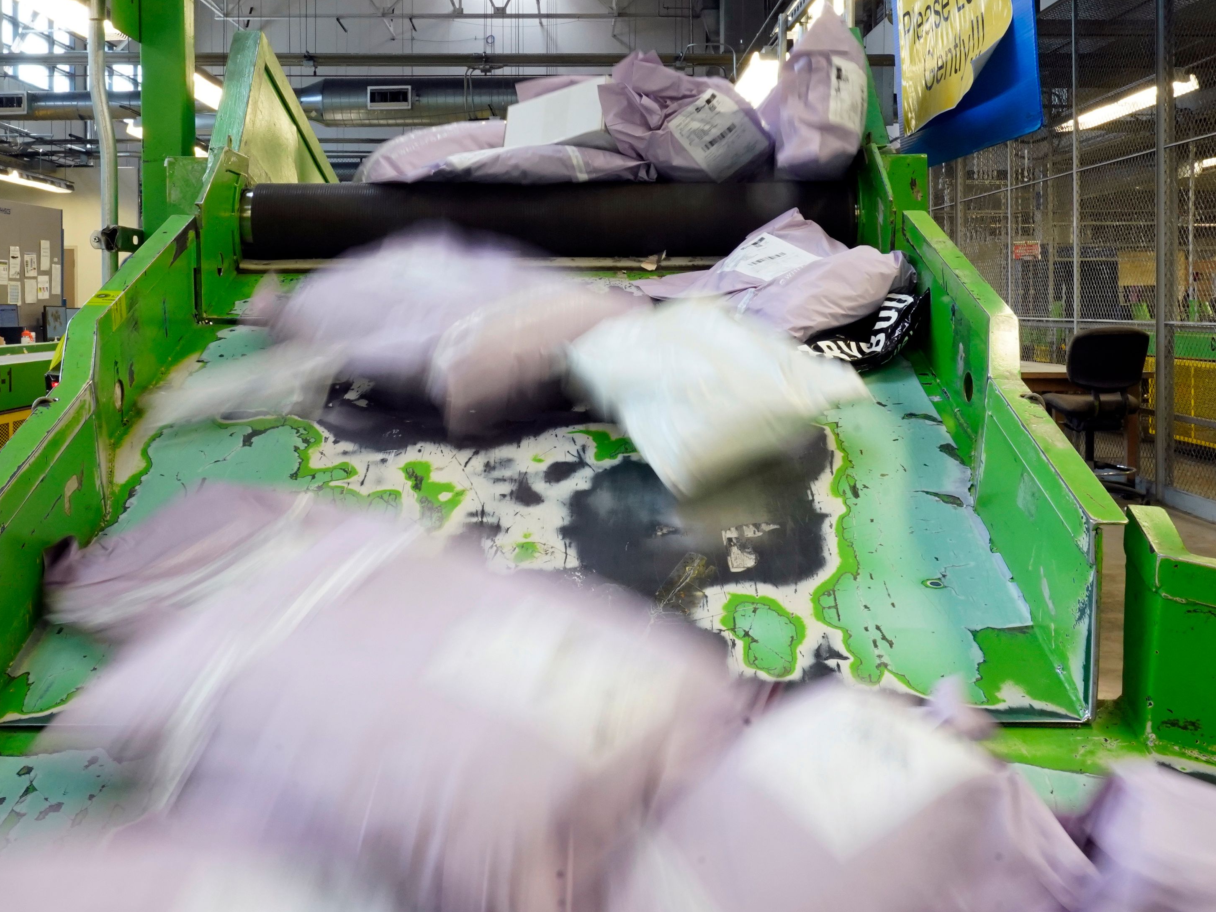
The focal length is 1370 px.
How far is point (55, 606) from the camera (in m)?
1.54
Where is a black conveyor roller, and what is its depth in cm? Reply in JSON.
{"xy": [541, 217], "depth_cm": 229.3}
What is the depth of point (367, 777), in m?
1.20
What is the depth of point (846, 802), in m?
1.18
